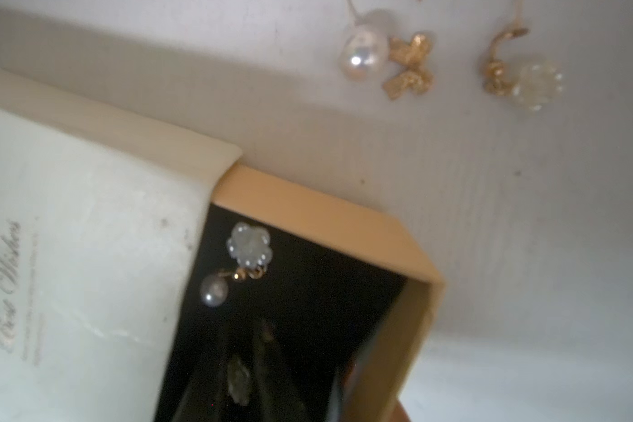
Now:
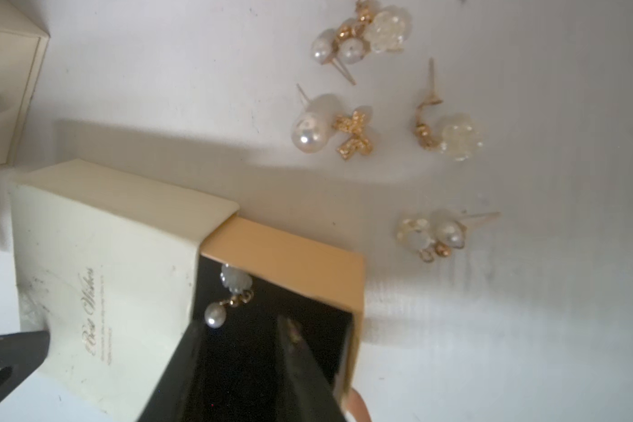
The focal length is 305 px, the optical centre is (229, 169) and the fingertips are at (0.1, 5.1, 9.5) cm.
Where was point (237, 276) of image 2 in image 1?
[253, 245]
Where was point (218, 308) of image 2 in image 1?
[218, 282]
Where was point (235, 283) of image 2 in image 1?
[247, 255]
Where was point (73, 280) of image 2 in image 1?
out of view
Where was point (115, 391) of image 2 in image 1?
[43, 403]
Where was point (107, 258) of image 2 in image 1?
[49, 206]
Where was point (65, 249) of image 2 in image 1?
out of view
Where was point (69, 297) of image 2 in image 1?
out of view
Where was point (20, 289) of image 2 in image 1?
out of view
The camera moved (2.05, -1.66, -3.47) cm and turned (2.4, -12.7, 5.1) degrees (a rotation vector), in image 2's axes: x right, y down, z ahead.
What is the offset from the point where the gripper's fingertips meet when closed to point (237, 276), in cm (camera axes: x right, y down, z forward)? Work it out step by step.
Same point in image 1: (253, 245)
Lens distortion: small
Without the rotation = (253, 245) rotated by (-2.4, 12.7, -5.1) degrees = (332, 257)
Shift in x = 332 - 237 = 95 px
Pixels from centre = 332 - 229 = 103 px
Depth = (focal length * move right - pixels from centre * move ahead) / shift = (305 * 2.05 - 103 * (-3.47)) / 95 = (625.25 - (-357.41)) / 95 = 982.66 / 95 = 10.3 cm
Right of the camera: about 0.3 cm
Down from the camera: about 3.4 cm
From the fingertips = (right, down, depth) - fingertips = (0.3, 3.4, 10.3) - (0.1, 5.1, 9.5) = (0.2, -1.7, 0.8) cm
Between the fingers? maybe
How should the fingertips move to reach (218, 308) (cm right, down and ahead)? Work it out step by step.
Same point in image 1: (218, 282)
Lens distortion: small
Without the rotation = (218, 282) rotated by (-2.4, 12.7, -5.1) degrees = (298, 297)
Shift in x = 298 - 218 = 80 px
Pixels from centre = 298 - 229 = 69 px
Depth = (focal length * move right - pixels from centre * move ahead) / shift = (305 * 2.05 - 69 * (-3.47)) / 80 = (625.25 - (-239.43)) / 80 = 864.68 / 80 = 10.8 cm
Right of the camera: about -0.4 cm
Down from the camera: about 4.6 cm
From the fingertips = (right, down, depth) - fingertips = (-0.4, 4.6, 10.8) - (0.1, 5.1, 9.5) = (-0.5, -0.5, 1.3) cm
Between the fingers? maybe
